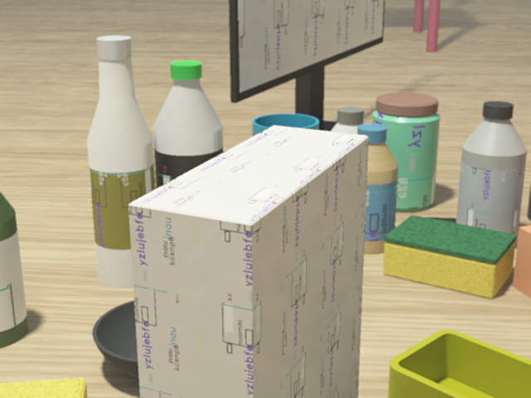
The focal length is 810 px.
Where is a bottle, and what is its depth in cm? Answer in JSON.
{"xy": [117, 161], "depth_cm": 72.6}
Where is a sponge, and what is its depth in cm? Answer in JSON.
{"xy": [450, 255], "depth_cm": 75.3}
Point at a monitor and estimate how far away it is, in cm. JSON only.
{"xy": [297, 46], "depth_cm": 111.5}
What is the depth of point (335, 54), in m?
1.25
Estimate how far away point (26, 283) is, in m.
0.78
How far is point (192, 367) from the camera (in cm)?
36.3
